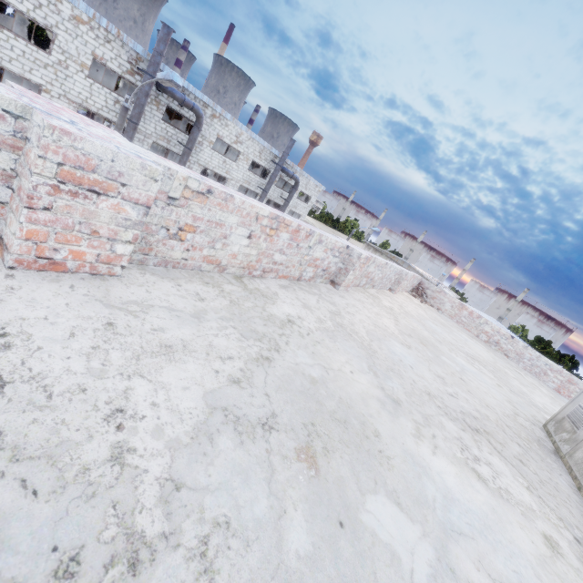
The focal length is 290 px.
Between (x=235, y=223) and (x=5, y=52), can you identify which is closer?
(x=235, y=223)

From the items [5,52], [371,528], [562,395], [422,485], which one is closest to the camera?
[371,528]

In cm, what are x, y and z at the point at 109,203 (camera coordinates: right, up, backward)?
(-106, 51, -170)

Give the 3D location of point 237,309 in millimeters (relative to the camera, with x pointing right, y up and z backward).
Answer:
(-480, -157, -2580)

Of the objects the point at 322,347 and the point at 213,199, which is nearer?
the point at 213,199

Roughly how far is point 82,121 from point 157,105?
2200 centimetres

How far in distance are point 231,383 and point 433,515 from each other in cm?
140

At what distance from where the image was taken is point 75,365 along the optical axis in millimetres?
1286

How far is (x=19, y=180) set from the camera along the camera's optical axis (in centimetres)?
146

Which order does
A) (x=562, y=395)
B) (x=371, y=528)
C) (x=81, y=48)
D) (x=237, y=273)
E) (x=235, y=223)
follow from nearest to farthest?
1. (x=371, y=528)
2. (x=235, y=223)
3. (x=237, y=273)
4. (x=562, y=395)
5. (x=81, y=48)

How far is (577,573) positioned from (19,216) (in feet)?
13.2

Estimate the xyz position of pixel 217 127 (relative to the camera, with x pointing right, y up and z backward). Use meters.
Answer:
(-5.83, 12.85, -22.91)

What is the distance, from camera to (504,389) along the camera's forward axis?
19.3 feet

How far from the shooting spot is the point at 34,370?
3.85ft

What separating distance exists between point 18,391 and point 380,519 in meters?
1.70

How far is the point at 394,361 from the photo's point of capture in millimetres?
3697

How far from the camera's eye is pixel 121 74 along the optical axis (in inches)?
666

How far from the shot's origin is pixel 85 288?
1748mm

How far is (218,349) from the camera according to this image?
1.94 meters

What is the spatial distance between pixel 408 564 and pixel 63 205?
8.03ft

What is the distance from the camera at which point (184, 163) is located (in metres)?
21.4

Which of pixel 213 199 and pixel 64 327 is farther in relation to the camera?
pixel 213 199

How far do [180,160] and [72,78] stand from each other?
701 cm
